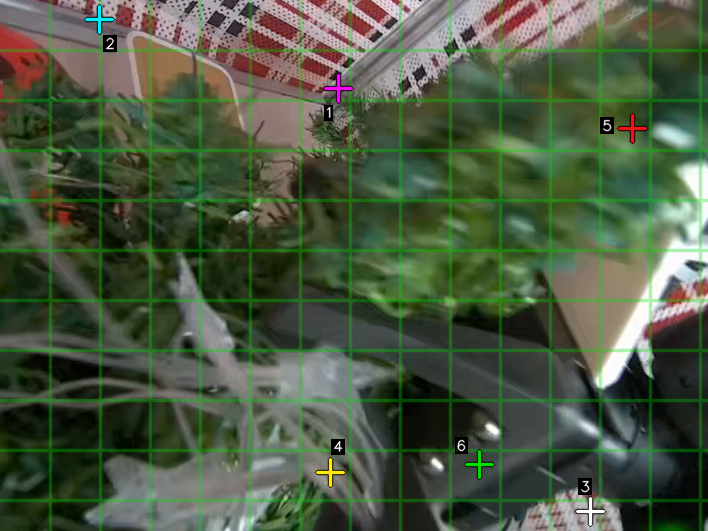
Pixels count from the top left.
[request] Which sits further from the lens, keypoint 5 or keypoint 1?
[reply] keypoint 1
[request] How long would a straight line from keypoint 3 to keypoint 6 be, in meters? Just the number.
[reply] 0.739
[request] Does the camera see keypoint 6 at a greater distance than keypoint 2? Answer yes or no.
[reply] No.
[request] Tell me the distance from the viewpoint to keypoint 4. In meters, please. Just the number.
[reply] 0.091
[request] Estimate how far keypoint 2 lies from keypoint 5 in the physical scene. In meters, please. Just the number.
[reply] 0.610
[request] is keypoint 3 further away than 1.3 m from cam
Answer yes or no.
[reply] No.
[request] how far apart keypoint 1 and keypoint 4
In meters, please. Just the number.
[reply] 0.818
